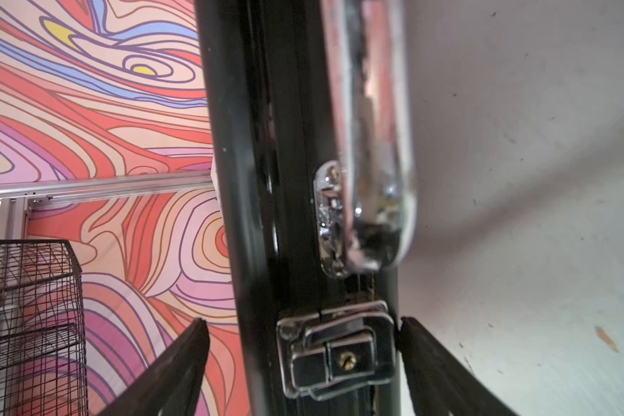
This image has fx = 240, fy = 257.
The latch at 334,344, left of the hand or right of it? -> right
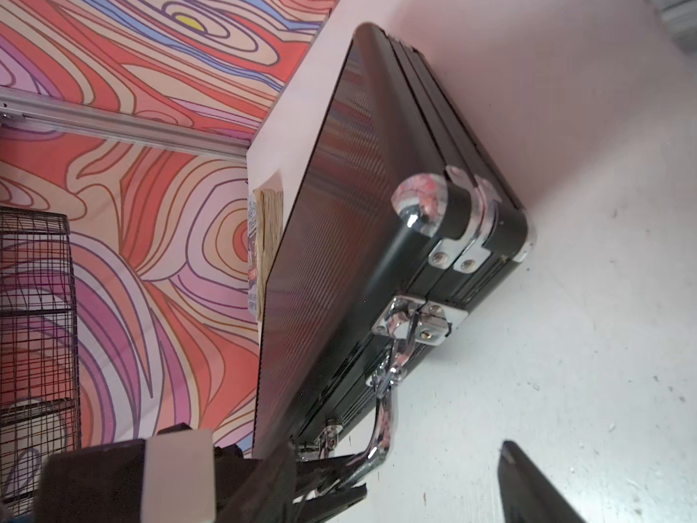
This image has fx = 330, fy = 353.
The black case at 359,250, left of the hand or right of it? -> left
